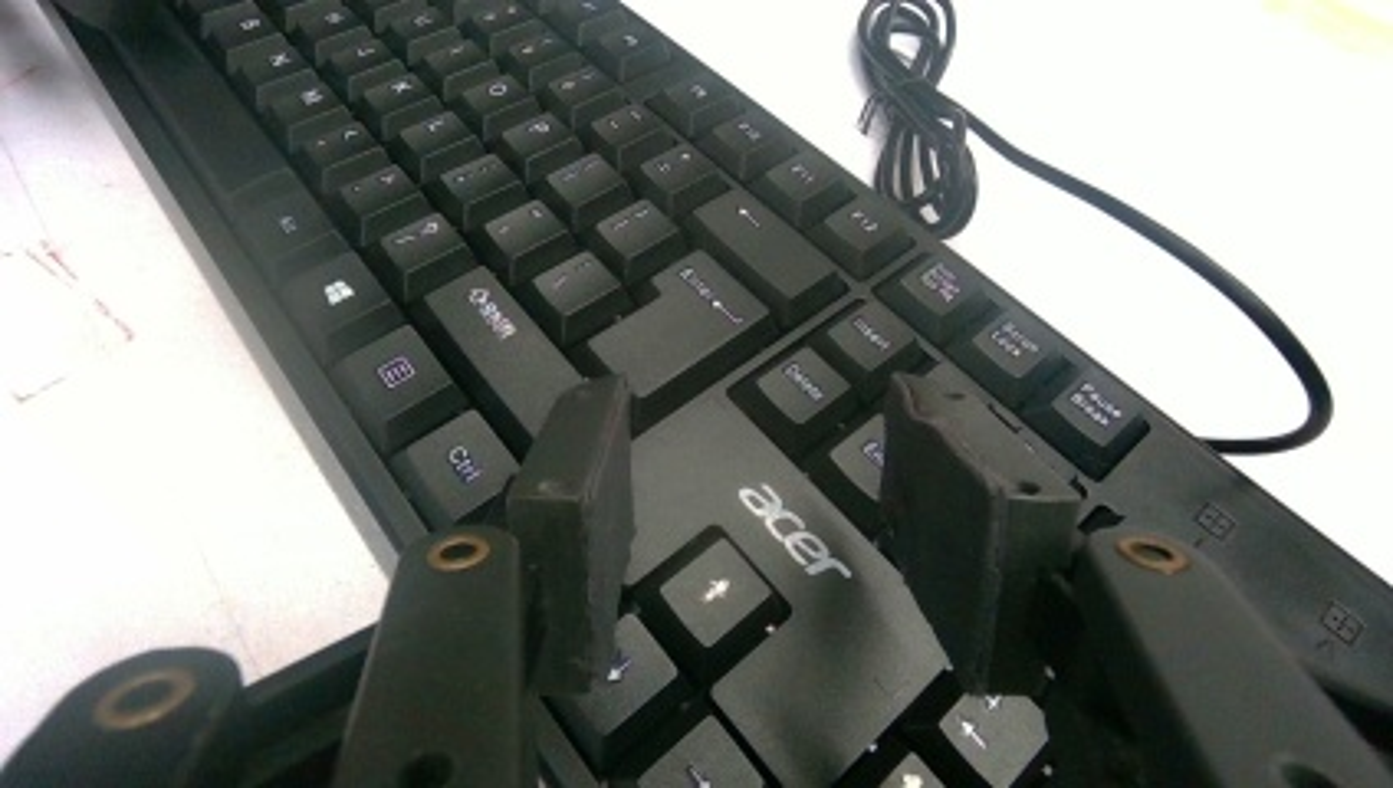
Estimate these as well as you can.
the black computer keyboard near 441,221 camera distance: 151 mm
